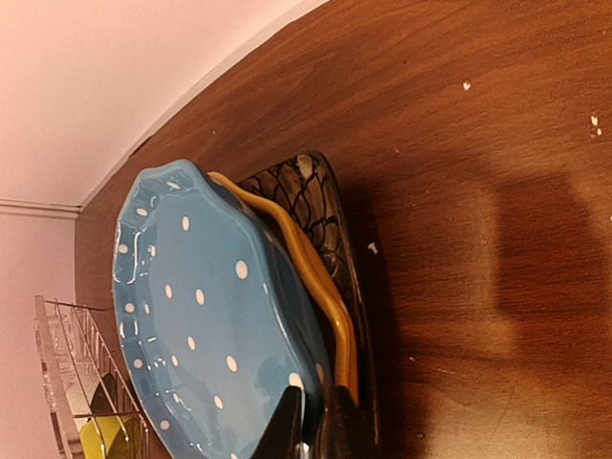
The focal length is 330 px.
From the camera's point of view, how much farther is pixel (238, 423) than pixel (485, 234)? Roughly is fine.
-> 2 cm
Can you tell me which is farther away, pixel (423, 354) or pixel (541, 105)?
(A) pixel (423, 354)
(B) pixel (541, 105)
-> A
Quick sanity check: pixel (352, 74) more than 11 cm out from the camera?
(A) No
(B) Yes
-> B
Pixel (291, 54) and pixel (217, 150): how much farther off is the second one?
(A) 9 cm
(B) 4 cm
-> B
Pixel (485, 234) is how far from pixel (541, 105)?
(A) 3 cm
(B) 1 cm
(C) 6 cm
-> C
What's the spatial distance between pixel (352, 74) and pixel (217, 150)?
(A) 12 cm
(B) 27 cm
(C) 6 cm
(D) 59 cm
-> A
